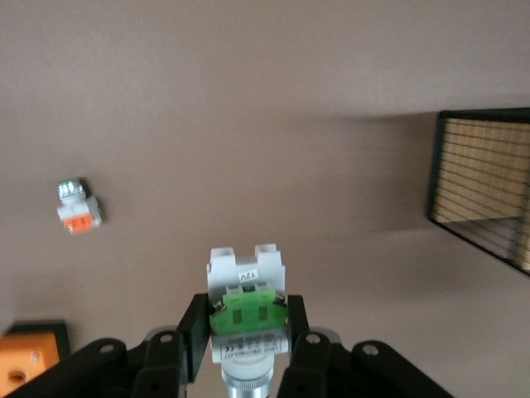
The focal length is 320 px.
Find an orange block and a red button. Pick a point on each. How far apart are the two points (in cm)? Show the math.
Orange block: pixel (79, 211), depth ≈ 38.9 cm
Red button: pixel (248, 311), depth ≈ 14.6 cm
Offset in the image plane ≈ 22.4 cm
Depth offset = 38.9 - 14.6 = 24.3 cm
Straight-line distance = √(offset in the image plane² + depth offset²) = √(22.4² + 24.3²) = 33.0 cm
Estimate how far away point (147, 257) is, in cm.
44.6
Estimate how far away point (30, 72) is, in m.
0.362
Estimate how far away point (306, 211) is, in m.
0.454
